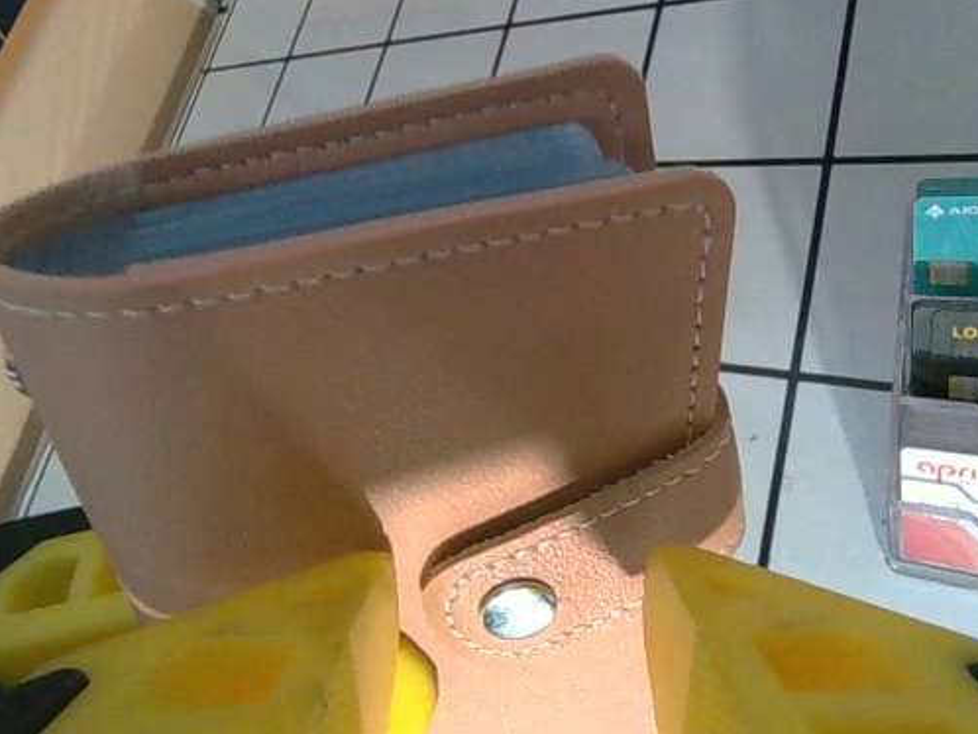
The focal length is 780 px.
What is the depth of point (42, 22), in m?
0.620
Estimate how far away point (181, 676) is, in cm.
6.9
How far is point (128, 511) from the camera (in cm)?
8.2
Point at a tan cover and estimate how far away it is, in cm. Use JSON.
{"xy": [472, 389], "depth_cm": 8.0}
